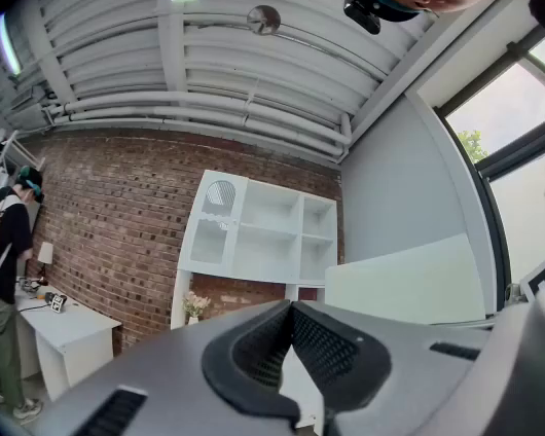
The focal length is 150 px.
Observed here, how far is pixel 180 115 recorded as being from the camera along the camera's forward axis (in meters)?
1.236

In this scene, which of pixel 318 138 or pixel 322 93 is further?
pixel 318 138

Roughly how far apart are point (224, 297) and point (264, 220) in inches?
26.36

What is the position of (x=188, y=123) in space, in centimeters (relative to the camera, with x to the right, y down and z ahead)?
(-83.5, -92.0, 133.4)

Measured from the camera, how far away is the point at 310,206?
1.275m

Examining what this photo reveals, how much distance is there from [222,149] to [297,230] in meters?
1.140

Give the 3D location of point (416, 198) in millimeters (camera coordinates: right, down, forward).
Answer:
(1008, -150, 821)

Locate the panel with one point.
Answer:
(404, 280)

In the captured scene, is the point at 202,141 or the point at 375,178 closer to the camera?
the point at 375,178

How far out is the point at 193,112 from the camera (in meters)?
1.225

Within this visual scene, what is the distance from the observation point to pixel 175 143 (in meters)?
1.411

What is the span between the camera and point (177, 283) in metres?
0.768

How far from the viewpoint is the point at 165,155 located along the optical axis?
4.396 feet

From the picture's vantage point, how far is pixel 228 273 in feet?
2.754

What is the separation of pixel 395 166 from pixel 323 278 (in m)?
1.120

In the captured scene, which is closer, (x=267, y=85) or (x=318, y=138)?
(x=267, y=85)

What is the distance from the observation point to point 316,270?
47.20 inches

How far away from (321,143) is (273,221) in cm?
91.9
